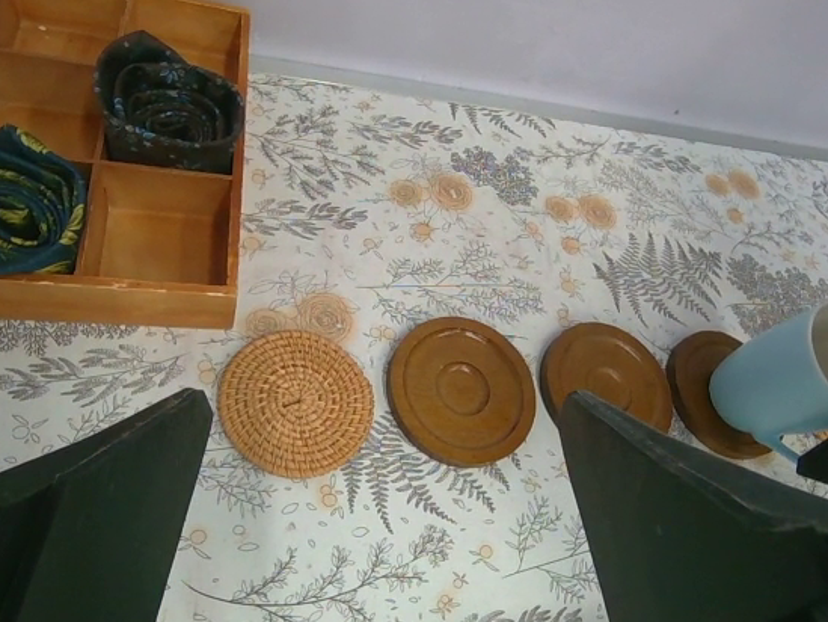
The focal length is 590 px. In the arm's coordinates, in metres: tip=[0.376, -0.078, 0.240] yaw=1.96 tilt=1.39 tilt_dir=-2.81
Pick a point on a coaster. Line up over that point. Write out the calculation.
Coaster: at (294, 402)
Going straight down, the gripper lands at: (273, 542)
Error right in the image ~ 0.004 m
Error up in the image ~ 0.085 m
Image right, in the arm's axes = (cos(yaw), sin(yaw)) = (cos(1.96), sin(1.96)) = (-0.379, 0.925)
Image up, in the arm's axes = (-sin(yaw), cos(yaw)) = (-0.925, -0.379)
Move = error right * image right + error up * image up = 0.004 * (-0.379, 0.925) + 0.085 * (-0.925, -0.379) = (-0.080, -0.029) m
Goal = tip + move = (0.376, -0.078) + (-0.080, -0.029) = (0.296, -0.107) m
Length of the move = sqrt((-0.080)**2 + (-0.029)**2) = 0.085 m
Already lined up (within 0.02 m)? 0.085 >= 0.02, so no
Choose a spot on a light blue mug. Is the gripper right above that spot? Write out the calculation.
Light blue mug: at (804, 376)
Going straight down, the gripper lands at: (273, 542)
Error right in the image ~ 0.330 m
Error up in the image ~ 0.106 m
Image right, in the arm's axes = (cos(yaw), sin(yaw)) = (cos(1.96), sin(1.96)) = (-0.379, 0.925)
Image up, in the arm's axes = (-sin(yaw), cos(yaw)) = (-0.925, -0.379)
Move = error right * image right + error up * image up = 0.330 * (-0.379, 0.925) + 0.106 * (-0.925, -0.379) = (-0.223, 0.265) m
Goal = tip + move = (0.376, -0.078) + (-0.223, 0.265) = (0.153, 0.187) m
Length of the move = sqrt((-0.223)**2 + 0.265**2) = 0.346 m
Lined up (within 0.02 m)? 0.346 >= 0.02, so no
